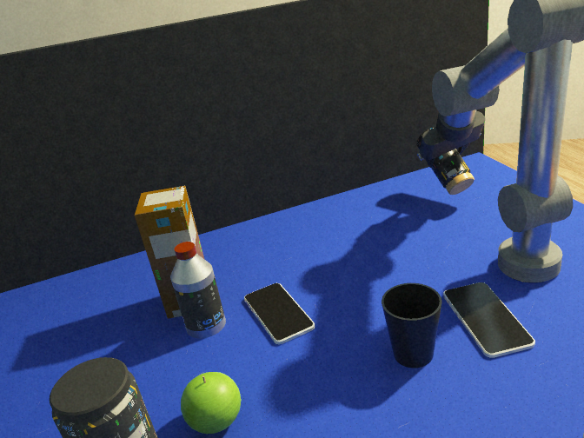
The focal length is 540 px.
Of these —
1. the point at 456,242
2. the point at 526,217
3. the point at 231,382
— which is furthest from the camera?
the point at 456,242

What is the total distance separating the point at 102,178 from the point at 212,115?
237 mm

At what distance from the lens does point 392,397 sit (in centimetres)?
69.6

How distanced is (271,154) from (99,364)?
2.038ft

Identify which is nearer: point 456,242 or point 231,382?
point 231,382

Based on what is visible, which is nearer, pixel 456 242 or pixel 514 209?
pixel 514 209

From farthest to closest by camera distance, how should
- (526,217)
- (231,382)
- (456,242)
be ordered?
(456,242), (526,217), (231,382)

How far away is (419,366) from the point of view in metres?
0.732

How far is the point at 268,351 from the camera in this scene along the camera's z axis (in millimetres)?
805

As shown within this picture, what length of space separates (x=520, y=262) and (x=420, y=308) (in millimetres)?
216

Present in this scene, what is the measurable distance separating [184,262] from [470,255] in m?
0.494

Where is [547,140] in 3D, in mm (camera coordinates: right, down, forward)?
(362, -112, 752)

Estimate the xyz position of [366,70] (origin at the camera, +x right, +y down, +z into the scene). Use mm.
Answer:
(155, -308, 1119)

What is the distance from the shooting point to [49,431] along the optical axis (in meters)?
0.733

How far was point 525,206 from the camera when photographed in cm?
79.0

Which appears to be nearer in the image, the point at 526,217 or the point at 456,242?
the point at 526,217

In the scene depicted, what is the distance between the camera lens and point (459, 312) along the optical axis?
0.806 metres

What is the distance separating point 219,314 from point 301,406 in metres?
0.216

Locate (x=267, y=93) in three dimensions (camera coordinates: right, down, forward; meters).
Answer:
(-0.048, -0.247, 1.067)

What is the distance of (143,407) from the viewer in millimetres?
610

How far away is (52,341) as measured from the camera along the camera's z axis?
0.902m

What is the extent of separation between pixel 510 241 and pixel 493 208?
0.601 ft

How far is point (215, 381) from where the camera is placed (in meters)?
0.674
